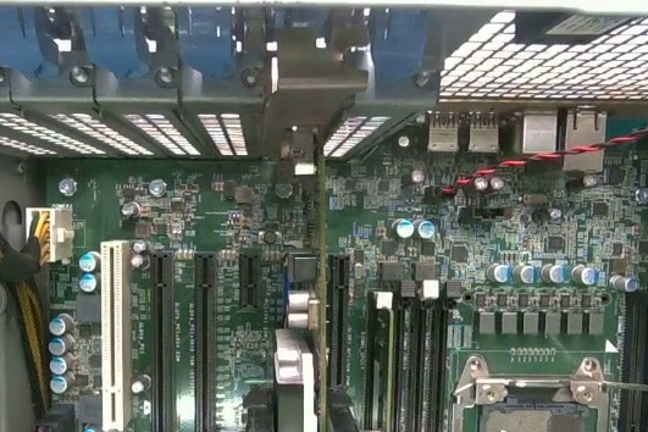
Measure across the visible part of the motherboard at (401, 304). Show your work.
Physical size ≈ 27.6 cm
Endpoints: (50, 283), (624, 318)
Size in pixels = √((624 − 50)² + (318 − 283)²) = 575 px
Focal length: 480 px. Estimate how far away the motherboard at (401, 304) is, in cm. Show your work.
Distance = focal length × physical size / size in pixels = 480 × 27.6 / 575 = 23.0 cm
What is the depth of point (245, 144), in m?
0.183
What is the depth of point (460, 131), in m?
0.214
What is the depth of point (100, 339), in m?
0.228
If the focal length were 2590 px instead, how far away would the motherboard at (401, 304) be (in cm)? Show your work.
Distance = focal length × physical size / size in pixels = 2590 × 27.6 / 575 = 124.3 cm
